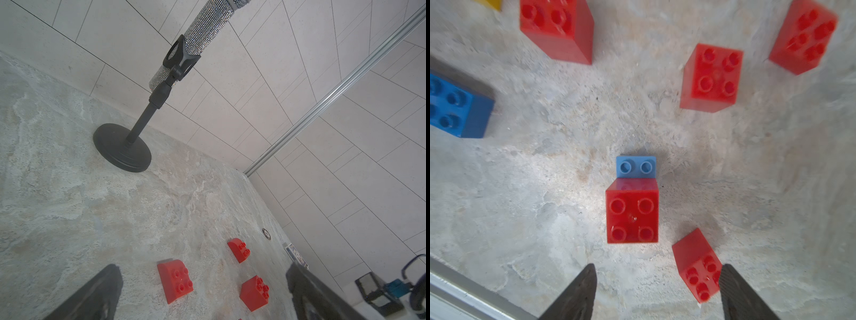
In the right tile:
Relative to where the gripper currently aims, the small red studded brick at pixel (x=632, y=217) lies 17mm to the left and 17mm up.
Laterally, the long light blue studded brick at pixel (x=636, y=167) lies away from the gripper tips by 19mm to the left.
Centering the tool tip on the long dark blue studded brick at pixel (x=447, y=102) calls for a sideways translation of 146mm to the left.
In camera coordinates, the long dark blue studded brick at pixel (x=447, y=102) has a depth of 122mm.
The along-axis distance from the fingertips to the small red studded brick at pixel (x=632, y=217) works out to 20mm.
